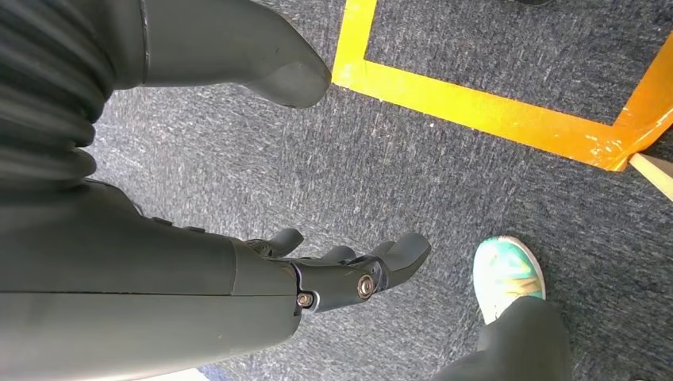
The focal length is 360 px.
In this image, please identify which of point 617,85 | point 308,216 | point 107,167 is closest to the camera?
point 617,85

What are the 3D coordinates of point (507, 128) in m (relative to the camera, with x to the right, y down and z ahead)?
(0.235, -0.082, 0.487)

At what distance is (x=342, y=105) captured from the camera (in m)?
0.60

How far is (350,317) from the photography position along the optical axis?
66.8 cm

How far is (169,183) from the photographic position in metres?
0.83

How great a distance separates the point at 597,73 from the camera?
1.396 feet

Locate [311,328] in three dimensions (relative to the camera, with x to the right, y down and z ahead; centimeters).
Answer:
(-5.0, 28.0, 71.2)

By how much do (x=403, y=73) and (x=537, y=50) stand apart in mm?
180

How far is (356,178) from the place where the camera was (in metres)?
0.61

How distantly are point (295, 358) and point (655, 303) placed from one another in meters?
0.61

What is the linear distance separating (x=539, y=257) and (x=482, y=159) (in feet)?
0.52

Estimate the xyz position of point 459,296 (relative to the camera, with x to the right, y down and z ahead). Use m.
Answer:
(0.196, 0.173, 0.567)

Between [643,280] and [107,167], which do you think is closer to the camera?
[643,280]

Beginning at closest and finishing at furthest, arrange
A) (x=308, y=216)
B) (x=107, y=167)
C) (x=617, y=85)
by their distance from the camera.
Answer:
(x=617, y=85) → (x=308, y=216) → (x=107, y=167)

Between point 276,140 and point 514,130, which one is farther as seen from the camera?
point 276,140

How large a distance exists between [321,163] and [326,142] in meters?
0.04

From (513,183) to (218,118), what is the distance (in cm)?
55.6

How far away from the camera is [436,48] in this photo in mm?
513

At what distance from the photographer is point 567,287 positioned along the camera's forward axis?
49.0 cm

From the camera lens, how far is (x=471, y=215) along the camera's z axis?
1.754 ft

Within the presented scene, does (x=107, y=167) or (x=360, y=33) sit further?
(x=107, y=167)

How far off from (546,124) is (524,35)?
11.9 cm

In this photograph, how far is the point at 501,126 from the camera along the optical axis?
0.49m
